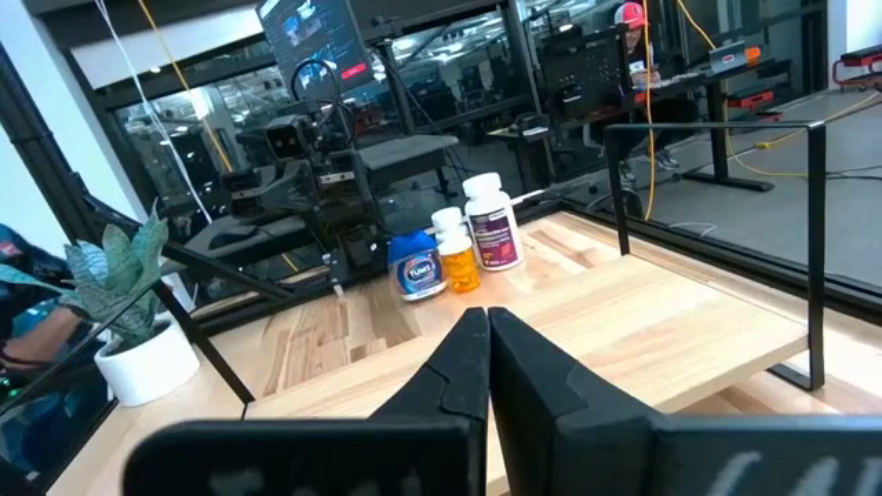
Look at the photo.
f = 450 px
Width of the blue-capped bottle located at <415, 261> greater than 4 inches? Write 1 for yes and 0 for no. 0
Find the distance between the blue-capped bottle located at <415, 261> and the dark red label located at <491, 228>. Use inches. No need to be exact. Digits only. 4
